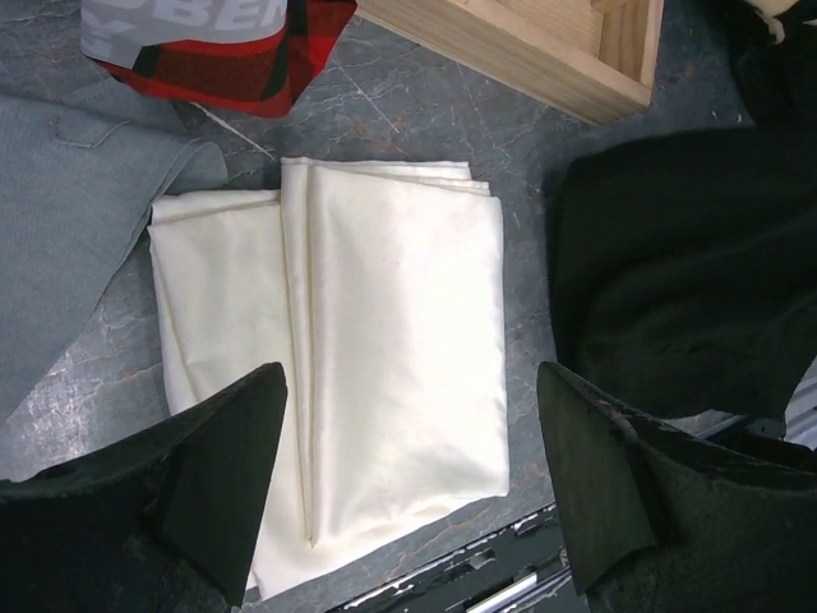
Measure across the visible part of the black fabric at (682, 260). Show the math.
Actual size: about 23.4 cm
Edges: (682, 134), (682, 415)
Size in the image = 415 - 134 = 281 px
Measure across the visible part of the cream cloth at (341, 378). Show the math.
Actual size: about 24.7 cm
Edges: (318, 163), (361, 556)
Size in the image = sqrt((361 - 318)^2 + (556 - 163)^2) = 395 px
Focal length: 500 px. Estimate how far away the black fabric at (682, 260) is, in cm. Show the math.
Depth = focal length * actual size / size in the image = 500 * 23.4 / 281 = 41.6 cm
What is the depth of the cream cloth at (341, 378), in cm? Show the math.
Depth = focal length * actual size / size in the image = 500 * 24.7 / 395 = 31.3 cm
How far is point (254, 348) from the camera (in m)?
0.282
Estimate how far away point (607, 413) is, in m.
0.100
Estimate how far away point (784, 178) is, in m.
0.412
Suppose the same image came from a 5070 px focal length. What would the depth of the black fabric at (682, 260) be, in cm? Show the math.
Depth = focal length * actual size / size in the image = 5070 * 23.4 / 281 = 422.2 cm
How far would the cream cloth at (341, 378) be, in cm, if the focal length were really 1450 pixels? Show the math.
Depth = focal length * actual size / size in the image = 1450 * 24.7 / 395 = 90.7 cm
